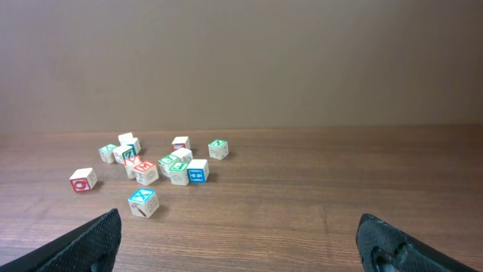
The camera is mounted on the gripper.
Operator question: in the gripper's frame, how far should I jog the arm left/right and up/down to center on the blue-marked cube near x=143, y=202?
Left: 141 mm, down: 165 mm.
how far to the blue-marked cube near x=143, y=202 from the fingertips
Around 301 mm.
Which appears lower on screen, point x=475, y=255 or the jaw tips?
Point x=475, y=255.
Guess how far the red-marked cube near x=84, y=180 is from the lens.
Around 431 mm.
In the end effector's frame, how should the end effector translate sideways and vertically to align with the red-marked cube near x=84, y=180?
Left: 277 mm, down: 180 mm.
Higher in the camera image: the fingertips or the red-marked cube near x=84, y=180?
The red-marked cube near x=84, y=180.
